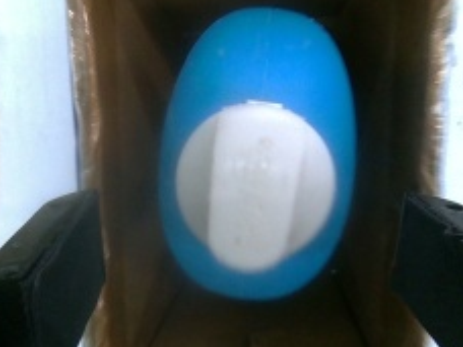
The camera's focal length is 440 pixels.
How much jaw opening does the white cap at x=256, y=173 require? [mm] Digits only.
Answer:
35
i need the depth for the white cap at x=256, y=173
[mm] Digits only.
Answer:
96
